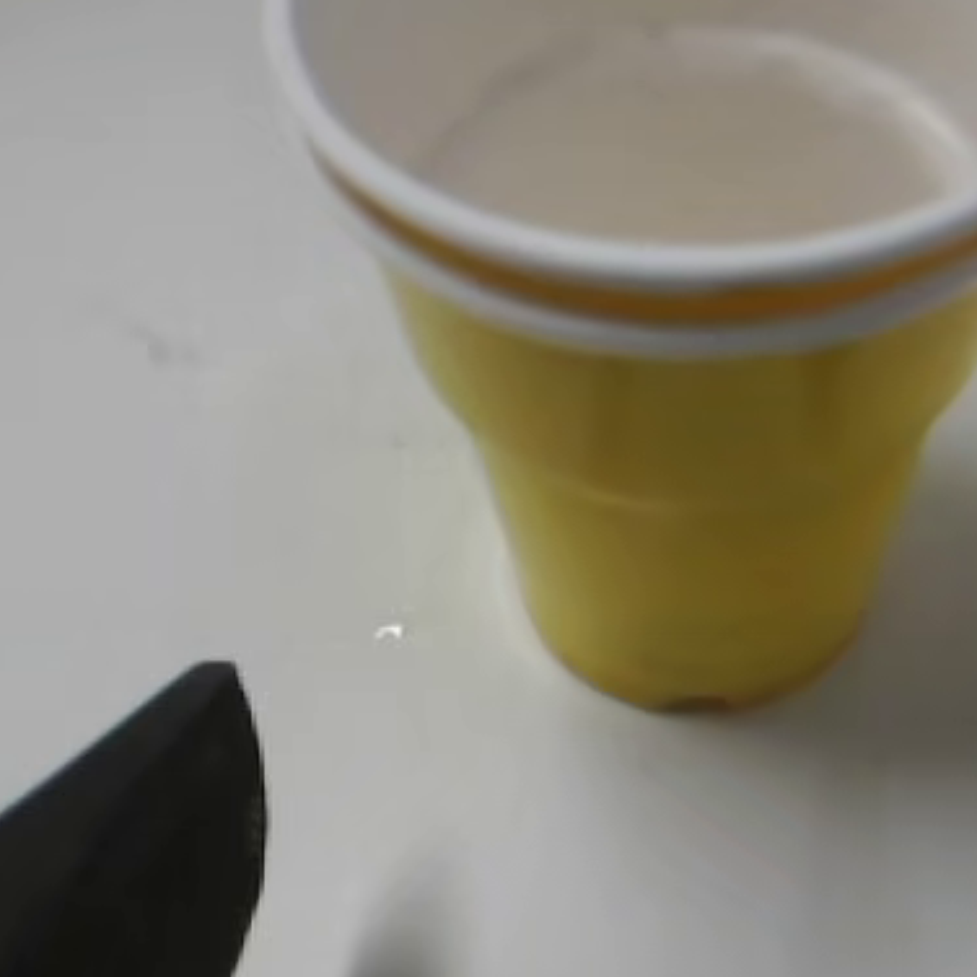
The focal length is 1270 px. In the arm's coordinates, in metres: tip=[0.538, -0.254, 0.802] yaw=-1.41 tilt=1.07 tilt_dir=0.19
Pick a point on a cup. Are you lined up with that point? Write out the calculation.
Cup: at (698, 444)
Where the gripper would land if lowered straight down: (652, 872)
Error right in the image ≈ 0.007 m
Error up in the image ≈ 0.011 m
Image right, in the arm's axes = (cos(yaw), sin(yaw)) = (cos(-1.41), sin(-1.41)) = (0.160, -0.987)
Image up, in the arm's axes = (-sin(yaw), cos(yaw)) = (0.987, 0.160)
Move = error right * image right + error up * image up = 0.007 * (0.160, -0.987) + 0.011 * (0.987, 0.160) = (0.012, -0.005) m
Target = tip + move = (0.538, -0.254) + (0.012, -0.005) = (0.550, -0.259) m
Length of the move = sqrt(0.012^2 + (-0.005)^2) = 0.013 m
Lined up (within 0.02 m)? 0.013 < 0.02, so yes
